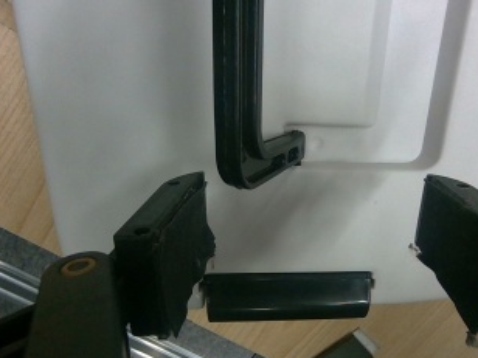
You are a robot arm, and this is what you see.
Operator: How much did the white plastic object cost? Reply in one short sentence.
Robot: The photo doesn't show what it cost, so I can't tell.
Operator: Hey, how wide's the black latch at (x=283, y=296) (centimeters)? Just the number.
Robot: 2.0
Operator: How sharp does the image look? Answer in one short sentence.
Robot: The image looks slightly soft and grainy, but the main shapes are clear.
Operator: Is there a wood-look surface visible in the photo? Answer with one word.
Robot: Yes
